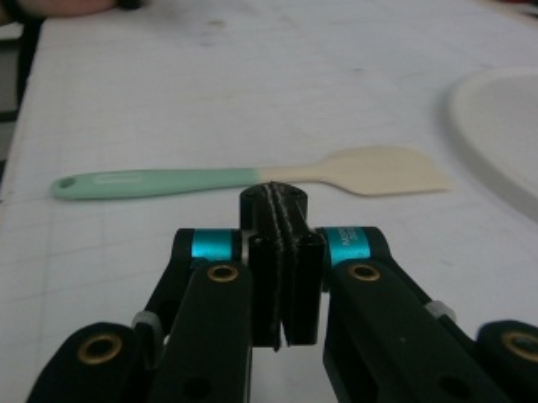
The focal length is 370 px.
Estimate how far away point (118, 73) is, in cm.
29.1
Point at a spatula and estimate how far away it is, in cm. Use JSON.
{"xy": [246, 177], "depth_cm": 19.9}
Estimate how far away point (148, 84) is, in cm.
27.8
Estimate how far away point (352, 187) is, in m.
0.20
